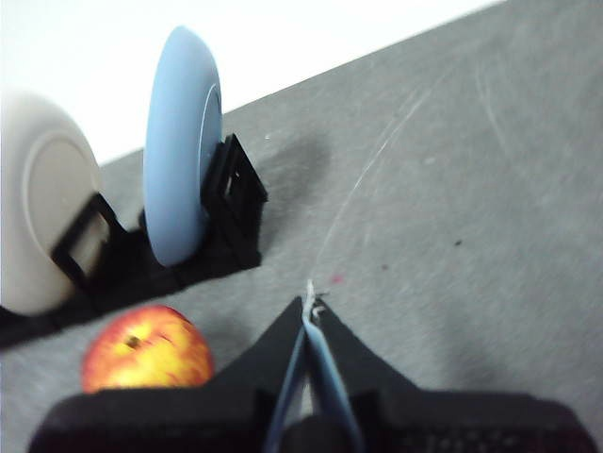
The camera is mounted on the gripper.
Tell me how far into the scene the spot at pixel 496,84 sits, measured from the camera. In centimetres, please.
45 cm

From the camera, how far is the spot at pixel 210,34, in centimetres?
69 cm

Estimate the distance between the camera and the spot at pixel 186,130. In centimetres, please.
30 cm

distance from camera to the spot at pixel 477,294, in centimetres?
26 cm

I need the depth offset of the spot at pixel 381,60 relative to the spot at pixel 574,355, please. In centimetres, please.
45 cm

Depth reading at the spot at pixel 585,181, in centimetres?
29 cm

